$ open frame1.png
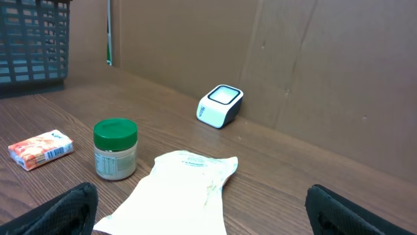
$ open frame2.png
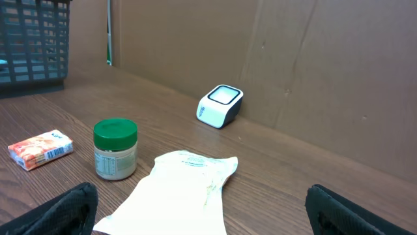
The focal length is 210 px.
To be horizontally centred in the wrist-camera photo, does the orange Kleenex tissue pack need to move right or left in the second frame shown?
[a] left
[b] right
[b] right
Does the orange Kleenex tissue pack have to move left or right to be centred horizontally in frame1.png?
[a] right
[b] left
[a] right
